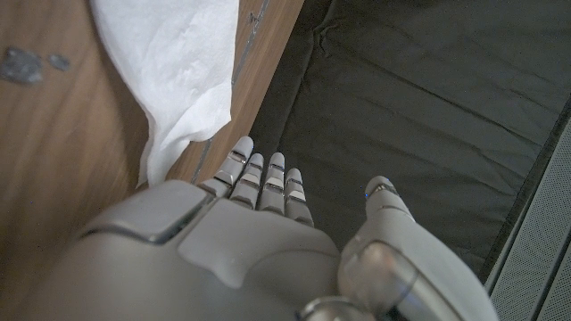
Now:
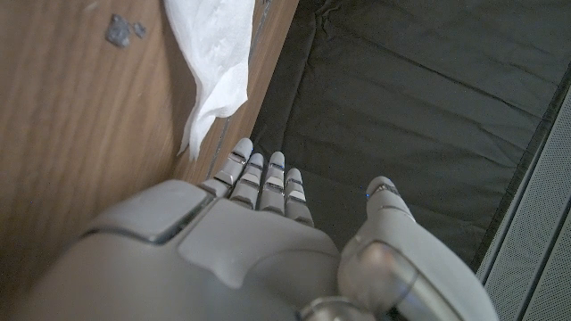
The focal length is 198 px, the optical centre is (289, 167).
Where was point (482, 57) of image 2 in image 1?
[482, 82]
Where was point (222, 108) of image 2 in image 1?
[197, 133]
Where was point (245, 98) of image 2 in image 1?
[229, 119]
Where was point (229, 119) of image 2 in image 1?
[211, 139]
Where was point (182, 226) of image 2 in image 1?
on the gripper
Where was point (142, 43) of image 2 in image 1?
[66, 76]
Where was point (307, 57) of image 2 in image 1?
[303, 74]
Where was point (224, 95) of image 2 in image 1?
[199, 119]
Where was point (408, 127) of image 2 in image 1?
[405, 150]
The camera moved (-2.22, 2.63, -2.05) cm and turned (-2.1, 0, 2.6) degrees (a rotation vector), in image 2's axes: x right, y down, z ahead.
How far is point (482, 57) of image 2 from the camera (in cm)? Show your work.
Match in image 1: (482, 82)
Lens distortion: small, but non-square pixels can throw off triangulation
Estimated depth: about 58.0 cm
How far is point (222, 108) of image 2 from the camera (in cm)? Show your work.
Match in image 1: (197, 133)
Lens distortion: small
With the camera's turn undone = (197, 133) rotated by (2.1, 0, -2.6) degrees = (195, 130)
Disparity in x = 195 - 222 = -27 px
Pixels from centre = 195 - 289 = -94 px
Depth = (focal length * move right - pixels from centre * move ahead) / disparity = (198 * (-2.22) - (-94) * (-2.05)) / (-27) = (-439.56 - 192.7) / (-27) = -632.26 / (-27) = 23.4 cm
